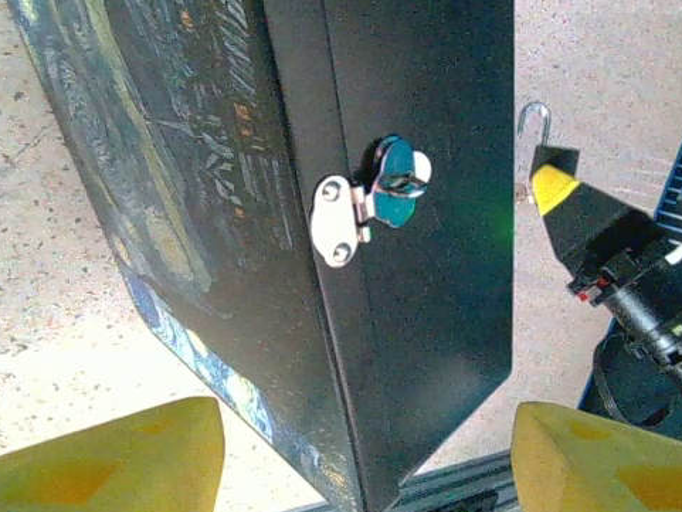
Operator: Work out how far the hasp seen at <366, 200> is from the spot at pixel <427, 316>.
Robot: 2.0 inches
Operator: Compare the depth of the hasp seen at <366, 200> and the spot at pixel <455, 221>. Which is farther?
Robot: the spot at pixel <455, 221>
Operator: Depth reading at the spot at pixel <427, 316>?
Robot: 6.5 inches
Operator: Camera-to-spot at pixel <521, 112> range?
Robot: 18.6 inches
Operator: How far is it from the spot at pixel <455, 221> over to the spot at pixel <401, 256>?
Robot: 0.9 inches
